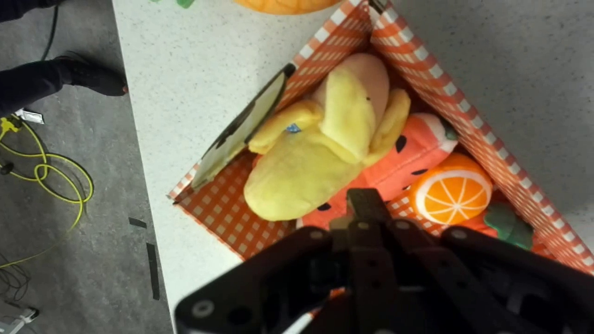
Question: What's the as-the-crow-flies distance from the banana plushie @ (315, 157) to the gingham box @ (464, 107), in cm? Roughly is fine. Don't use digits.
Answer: eight centimetres

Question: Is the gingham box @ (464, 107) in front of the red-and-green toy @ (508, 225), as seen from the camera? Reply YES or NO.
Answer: YES

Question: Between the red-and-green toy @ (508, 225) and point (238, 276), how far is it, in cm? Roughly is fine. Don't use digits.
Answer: twenty-two centimetres

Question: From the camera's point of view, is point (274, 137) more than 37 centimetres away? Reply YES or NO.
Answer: NO

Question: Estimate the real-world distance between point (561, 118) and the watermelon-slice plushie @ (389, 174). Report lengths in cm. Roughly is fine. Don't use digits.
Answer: thirteen centimetres

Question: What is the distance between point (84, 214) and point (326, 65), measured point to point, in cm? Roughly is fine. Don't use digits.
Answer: two hundred two centimetres

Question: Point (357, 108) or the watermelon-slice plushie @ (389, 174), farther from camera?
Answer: the watermelon-slice plushie @ (389, 174)

